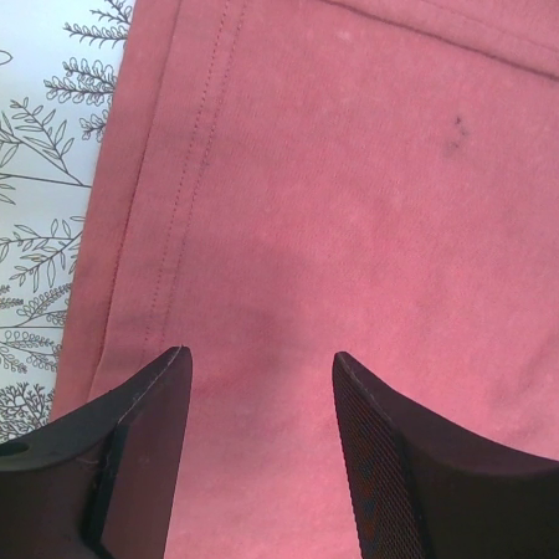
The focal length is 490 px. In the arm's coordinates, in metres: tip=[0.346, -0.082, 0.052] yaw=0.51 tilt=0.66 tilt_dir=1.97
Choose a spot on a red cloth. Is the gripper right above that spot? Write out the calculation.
Red cloth: at (419, 186)
Spot straight below the gripper: (250, 328)
Error right in the picture ≈ 0.062 m
Error up in the picture ≈ 0.053 m
Picture right, in the arm's axes = (cos(yaw), sin(yaw)) = (cos(0.51), sin(0.51)) = (0.873, 0.488)
Picture up, in the arm's axes = (-sin(yaw), cos(yaw)) = (-0.488, 0.873)
Move = error right * picture right + error up * picture up = 0.062 * (0.873, 0.488) + 0.053 * (-0.488, 0.873) = (0.028, 0.077) m
New position = tip + move = (0.346, -0.082) + (0.028, 0.077) = (0.374, -0.005) m
Distance to move = sqrt(0.028^2 + 0.077^2) = 0.082 m
Lined up (within 0.02 m)? 0.082 >= 0.02, so no
